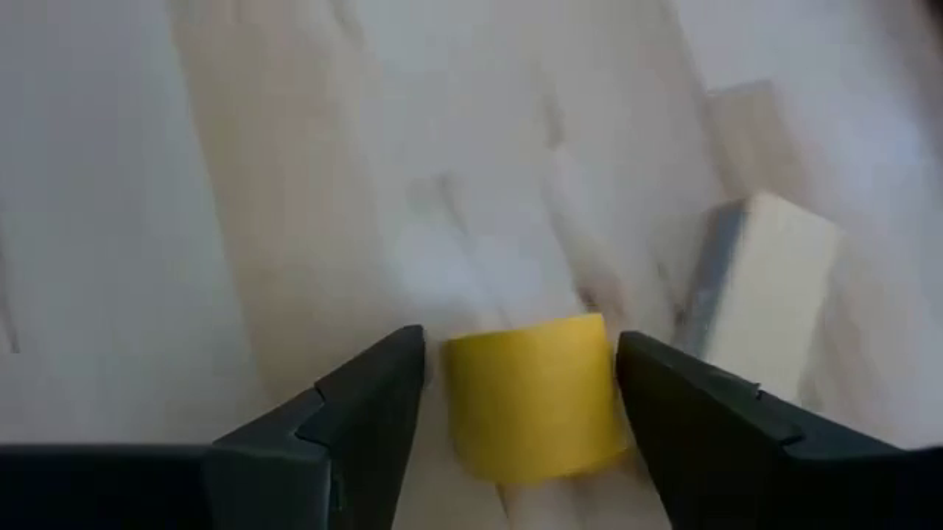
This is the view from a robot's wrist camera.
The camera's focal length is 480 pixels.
open gripper how much for the small yellow plastic cube block at pixel (534, 396)? I need it in cm.
around 3.6 centimeters
Distance of the tan rectangular plastic block at pixel (768, 295) relative to the small yellow plastic cube block at pixel (534, 396)? I need it in cm.
around 6.0 centimeters
